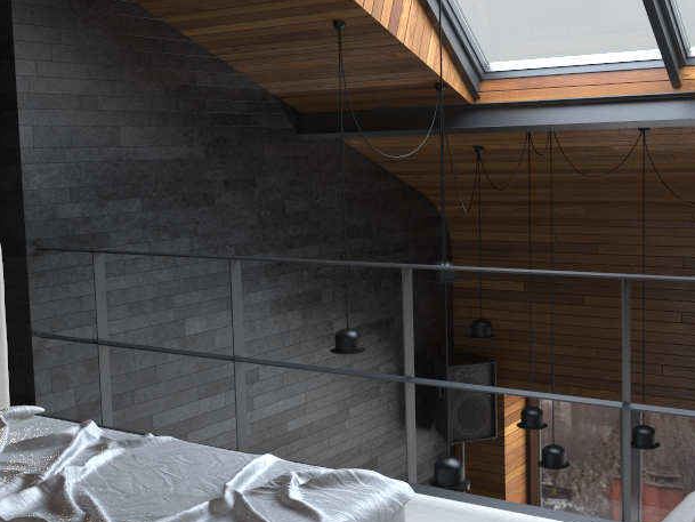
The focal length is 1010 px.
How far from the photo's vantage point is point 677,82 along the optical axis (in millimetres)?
5776

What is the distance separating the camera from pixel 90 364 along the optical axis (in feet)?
19.0

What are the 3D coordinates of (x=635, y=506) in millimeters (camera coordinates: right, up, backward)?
(2555, -2179, -8970)

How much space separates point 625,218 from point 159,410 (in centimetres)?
406

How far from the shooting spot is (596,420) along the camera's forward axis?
911 cm

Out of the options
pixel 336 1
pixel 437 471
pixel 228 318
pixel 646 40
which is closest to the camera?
pixel 437 471

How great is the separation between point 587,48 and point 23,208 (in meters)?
3.40

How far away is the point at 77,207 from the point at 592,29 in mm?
3160

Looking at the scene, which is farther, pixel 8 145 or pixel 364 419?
pixel 364 419

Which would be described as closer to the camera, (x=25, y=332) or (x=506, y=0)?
(x=25, y=332)

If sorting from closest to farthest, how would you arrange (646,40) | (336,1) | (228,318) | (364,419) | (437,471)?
(437,471), (336,1), (646,40), (228,318), (364,419)

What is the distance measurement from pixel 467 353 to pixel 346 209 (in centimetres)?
201

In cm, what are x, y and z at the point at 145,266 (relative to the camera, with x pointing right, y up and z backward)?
(-121, -3, -611)

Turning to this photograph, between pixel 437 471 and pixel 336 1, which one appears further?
pixel 336 1

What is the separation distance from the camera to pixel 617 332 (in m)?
8.42

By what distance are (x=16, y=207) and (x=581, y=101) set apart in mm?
3337

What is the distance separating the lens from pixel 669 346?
26.8 feet

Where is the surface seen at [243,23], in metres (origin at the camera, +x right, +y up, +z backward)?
(-0.61, 1.40, -5.97)

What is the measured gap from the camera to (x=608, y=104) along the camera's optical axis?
6035 mm

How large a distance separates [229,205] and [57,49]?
1.64 m

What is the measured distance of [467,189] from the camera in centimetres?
838

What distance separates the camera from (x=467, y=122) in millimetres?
6557

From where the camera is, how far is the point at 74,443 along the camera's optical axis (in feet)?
8.46
